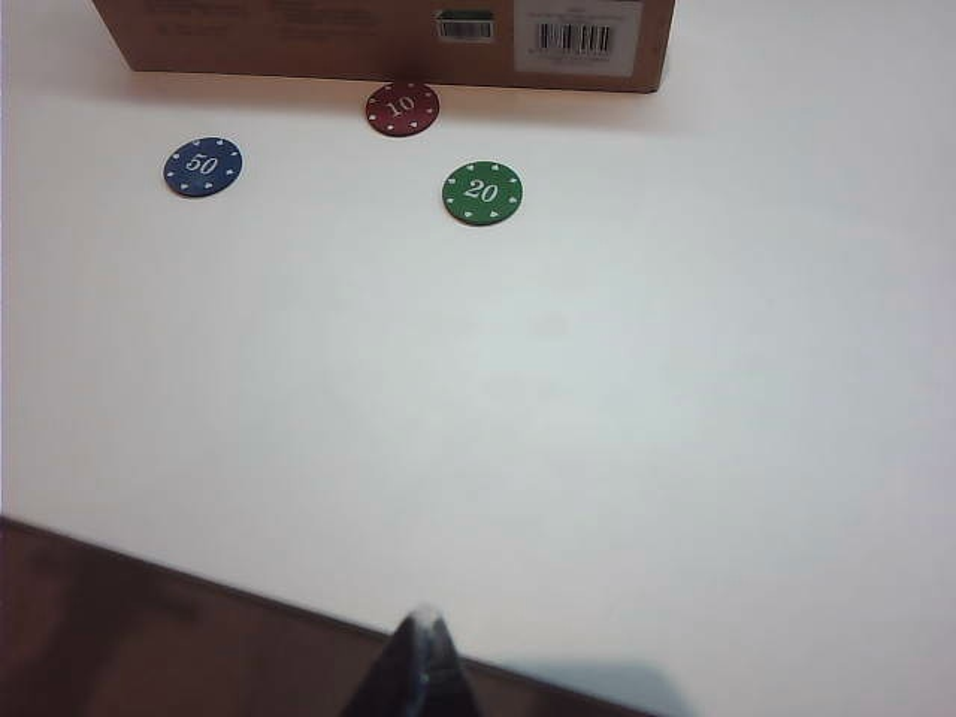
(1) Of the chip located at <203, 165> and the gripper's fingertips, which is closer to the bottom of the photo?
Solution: the gripper's fingertips
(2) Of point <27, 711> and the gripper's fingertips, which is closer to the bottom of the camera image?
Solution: point <27, 711>
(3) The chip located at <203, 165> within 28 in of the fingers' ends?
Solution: yes
